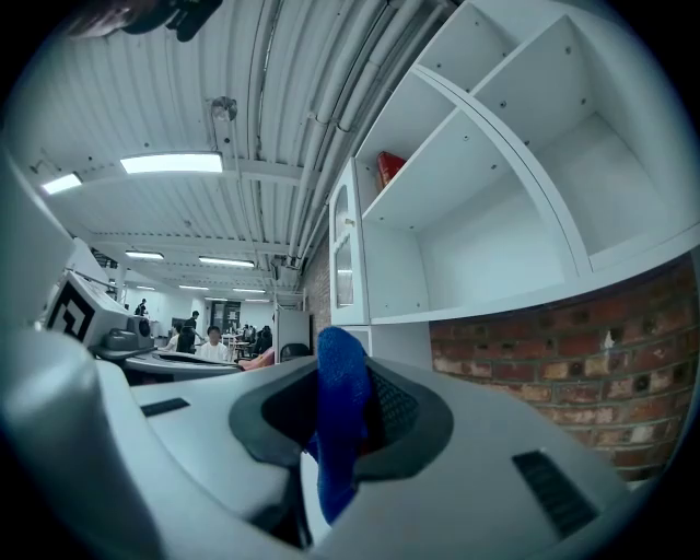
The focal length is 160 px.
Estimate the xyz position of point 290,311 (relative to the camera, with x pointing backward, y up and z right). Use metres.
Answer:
(-2.488, -0.554, -0.908)

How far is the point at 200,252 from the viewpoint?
280.8 cm

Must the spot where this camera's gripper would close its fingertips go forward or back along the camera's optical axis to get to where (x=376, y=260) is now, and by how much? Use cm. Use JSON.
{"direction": "forward", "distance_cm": 38.3}

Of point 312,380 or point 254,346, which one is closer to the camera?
point 312,380

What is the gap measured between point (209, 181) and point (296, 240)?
4.727ft

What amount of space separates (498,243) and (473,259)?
0.271ft

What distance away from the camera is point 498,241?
1.089 ft

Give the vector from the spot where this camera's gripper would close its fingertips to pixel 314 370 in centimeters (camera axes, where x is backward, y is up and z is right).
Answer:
(2.3, 0.1, -1.2)

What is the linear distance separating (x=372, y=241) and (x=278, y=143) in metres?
1.663

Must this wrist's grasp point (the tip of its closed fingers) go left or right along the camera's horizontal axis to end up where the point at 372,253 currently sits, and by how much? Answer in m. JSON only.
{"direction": "right", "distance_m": 0.079}

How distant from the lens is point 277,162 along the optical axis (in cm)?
153.9

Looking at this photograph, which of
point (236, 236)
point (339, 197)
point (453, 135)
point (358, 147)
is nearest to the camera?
point (453, 135)

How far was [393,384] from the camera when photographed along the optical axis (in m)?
0.068

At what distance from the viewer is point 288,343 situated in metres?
2.291

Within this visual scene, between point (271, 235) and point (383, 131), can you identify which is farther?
point (271, 235)

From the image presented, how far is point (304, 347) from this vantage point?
7.705 feet

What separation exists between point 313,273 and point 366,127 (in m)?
2.222

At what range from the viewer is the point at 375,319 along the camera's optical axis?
1.333ft

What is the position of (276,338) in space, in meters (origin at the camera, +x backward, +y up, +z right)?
(-2.270, -0.935, -1.075)

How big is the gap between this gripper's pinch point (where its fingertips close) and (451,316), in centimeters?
19.4

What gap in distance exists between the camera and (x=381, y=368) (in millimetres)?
87

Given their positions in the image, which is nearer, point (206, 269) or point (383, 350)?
point (383, 350)

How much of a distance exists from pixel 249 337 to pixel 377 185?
435.0cm

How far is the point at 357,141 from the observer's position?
3.495ft

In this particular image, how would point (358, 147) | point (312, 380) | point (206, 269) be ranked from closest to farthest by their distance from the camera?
point (312, 380)
point (358, 147)
point (206, 269)

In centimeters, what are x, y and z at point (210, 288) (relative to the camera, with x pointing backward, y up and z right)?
(-363.2, -32.7, -363.3)

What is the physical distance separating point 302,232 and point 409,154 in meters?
2.168
